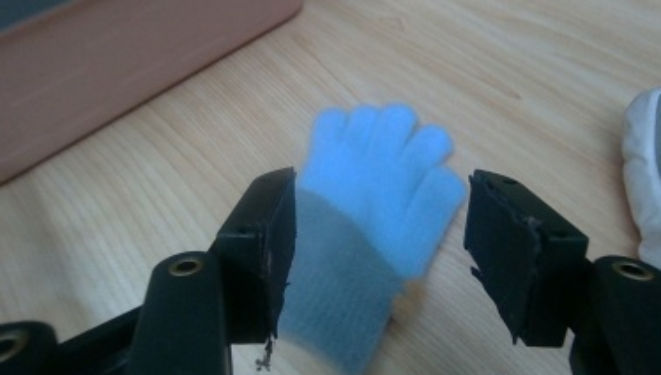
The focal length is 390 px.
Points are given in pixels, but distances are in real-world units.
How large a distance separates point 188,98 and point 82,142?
0.214 ft

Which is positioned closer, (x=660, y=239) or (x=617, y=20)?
(x=660, y=239)

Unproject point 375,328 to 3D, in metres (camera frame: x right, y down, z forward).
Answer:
(0.018, 0.054, 0.148)

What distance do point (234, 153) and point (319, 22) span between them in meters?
0.121

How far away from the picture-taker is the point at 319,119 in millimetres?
218

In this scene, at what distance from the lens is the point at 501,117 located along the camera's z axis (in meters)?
0.211

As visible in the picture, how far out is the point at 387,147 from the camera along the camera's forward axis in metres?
0.196

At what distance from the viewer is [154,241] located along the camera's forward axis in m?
0.190

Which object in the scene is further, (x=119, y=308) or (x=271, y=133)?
(x=271, y=133)

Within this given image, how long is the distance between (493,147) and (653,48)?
0.134 metres

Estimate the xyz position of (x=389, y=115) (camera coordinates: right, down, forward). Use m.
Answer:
(0.033, -0.039, 0.208)

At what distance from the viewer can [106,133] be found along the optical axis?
0.230m

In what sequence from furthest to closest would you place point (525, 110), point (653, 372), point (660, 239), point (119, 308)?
point (525, 110), point (119, 308), point (660, 239), point (653, 372)

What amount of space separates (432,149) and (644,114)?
9.5cm

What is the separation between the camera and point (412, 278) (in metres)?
0.168

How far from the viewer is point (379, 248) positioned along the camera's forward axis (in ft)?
0.545

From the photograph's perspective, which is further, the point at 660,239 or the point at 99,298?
the point at 99,298

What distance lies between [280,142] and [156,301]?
0.526 feet

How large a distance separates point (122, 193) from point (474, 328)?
0.607 feet

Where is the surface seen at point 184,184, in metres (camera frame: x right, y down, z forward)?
(-0.077, -0.001, 0.206)

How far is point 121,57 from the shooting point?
0.683 feet

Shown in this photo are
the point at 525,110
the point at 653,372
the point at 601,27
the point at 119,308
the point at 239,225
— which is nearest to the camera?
the point at 653,372

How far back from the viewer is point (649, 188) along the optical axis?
156 millimetres
